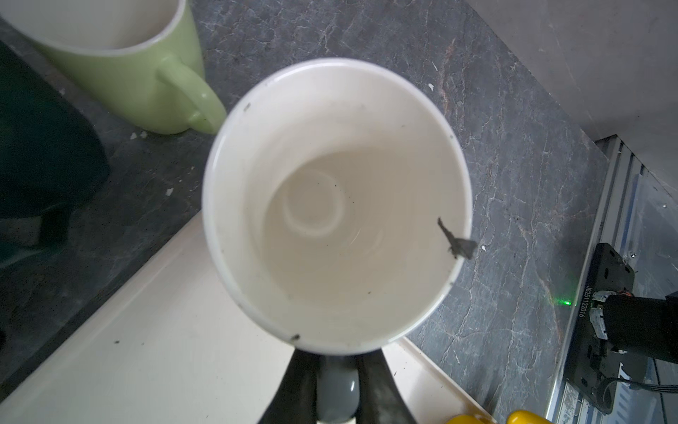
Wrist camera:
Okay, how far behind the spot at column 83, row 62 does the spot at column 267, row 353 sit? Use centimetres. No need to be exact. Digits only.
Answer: 8
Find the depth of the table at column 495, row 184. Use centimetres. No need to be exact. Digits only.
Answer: 32
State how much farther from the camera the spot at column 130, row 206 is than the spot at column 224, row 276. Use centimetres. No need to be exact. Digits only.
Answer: 13
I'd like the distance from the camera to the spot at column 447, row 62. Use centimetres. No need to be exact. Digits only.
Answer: 34
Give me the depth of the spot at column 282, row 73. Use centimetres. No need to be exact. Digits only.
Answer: 7
